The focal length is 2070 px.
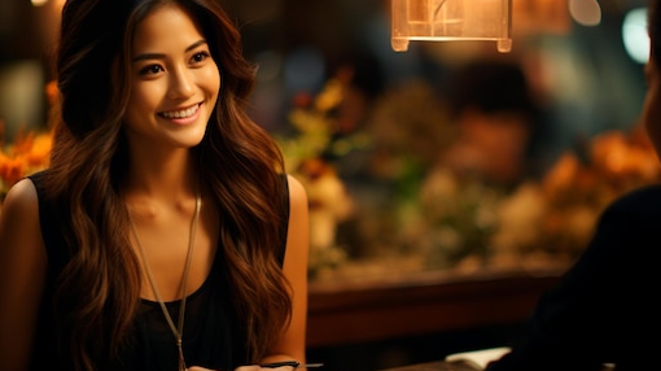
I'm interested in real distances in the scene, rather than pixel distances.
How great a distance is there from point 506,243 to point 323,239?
1683 millimetres

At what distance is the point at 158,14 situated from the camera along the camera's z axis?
423 cm

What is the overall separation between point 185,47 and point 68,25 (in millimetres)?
278

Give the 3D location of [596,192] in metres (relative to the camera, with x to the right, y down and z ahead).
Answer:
(1.21, 0.03, 9.41)

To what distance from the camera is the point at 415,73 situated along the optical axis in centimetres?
1325

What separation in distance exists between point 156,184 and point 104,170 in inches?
8.0

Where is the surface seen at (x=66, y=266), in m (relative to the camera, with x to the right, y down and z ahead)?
(-0.54, 0.16, 4.21)

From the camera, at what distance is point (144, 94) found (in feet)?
13.8

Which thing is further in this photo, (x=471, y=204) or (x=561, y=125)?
(x=561, y=125)

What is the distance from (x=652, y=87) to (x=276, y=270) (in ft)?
5.17

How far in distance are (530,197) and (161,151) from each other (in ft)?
17.0

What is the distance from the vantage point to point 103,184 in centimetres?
433

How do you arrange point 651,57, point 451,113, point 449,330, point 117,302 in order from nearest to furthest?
point 651,57 < point 117,302 < point 449,330 < point 451,113

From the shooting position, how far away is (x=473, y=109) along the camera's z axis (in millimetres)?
11463

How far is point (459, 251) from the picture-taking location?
9.18 m

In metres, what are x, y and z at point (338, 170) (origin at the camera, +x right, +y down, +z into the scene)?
(0.04, -0.08, 10.87)

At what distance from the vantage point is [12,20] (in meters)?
11.3

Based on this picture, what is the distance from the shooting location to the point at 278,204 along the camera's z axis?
15.5 feet

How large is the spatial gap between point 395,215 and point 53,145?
16.3 ft

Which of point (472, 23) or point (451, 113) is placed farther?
point (451, 113)

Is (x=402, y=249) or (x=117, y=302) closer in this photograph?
(x=117, y=302)

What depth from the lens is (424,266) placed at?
354 inches

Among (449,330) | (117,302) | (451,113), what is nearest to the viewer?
(117,302)
